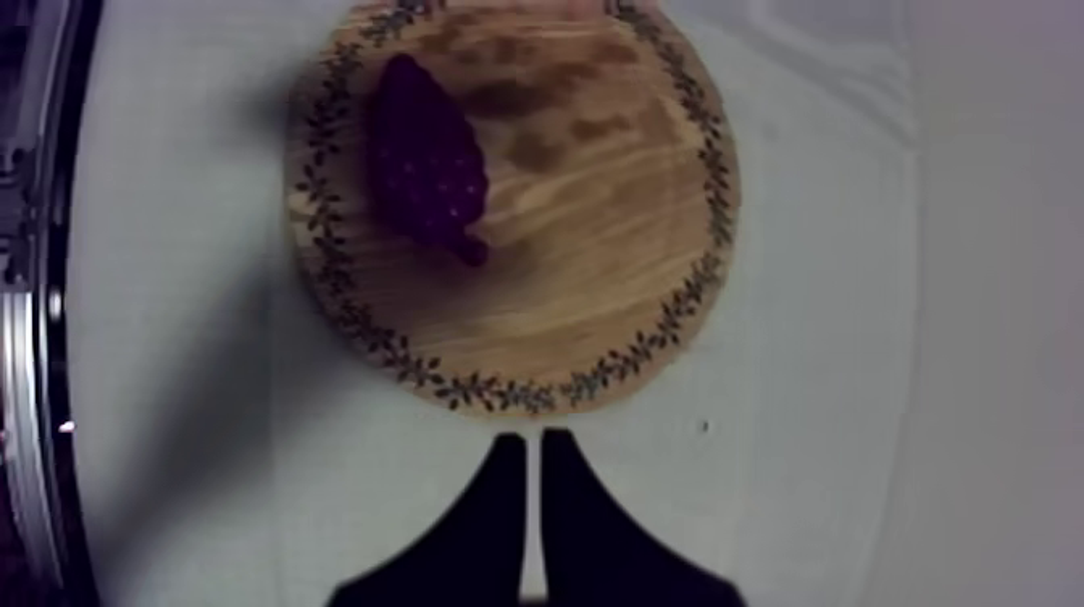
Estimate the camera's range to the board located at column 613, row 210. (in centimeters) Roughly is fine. 41 cm.
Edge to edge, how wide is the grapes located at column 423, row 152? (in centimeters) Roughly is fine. 6 cm.
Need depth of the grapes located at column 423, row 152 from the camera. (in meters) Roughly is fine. 0.32 m.
